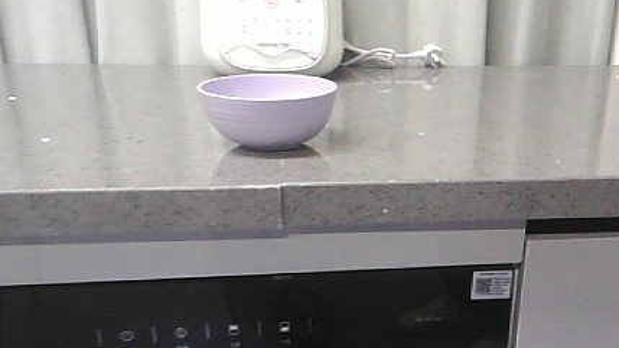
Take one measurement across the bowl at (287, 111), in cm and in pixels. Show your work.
Real size ≈ 11.6 cm
Edges: (207, 111), (331, 111)
Size in the image = 331 − 207 = 124 px
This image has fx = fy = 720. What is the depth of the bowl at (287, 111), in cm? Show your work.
Distance from the camera = focal length × real size ÷ size in the image = 720 × 11.6 ÷ 124 = 67.4 cm
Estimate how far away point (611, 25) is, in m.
1.253
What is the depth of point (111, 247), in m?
0.619
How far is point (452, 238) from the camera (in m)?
0.664
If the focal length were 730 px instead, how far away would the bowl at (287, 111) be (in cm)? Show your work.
Distance from the camera = focal length × real size ÷ size in the image = 730 × 11.6 ÷ 124 = 68.3 cm
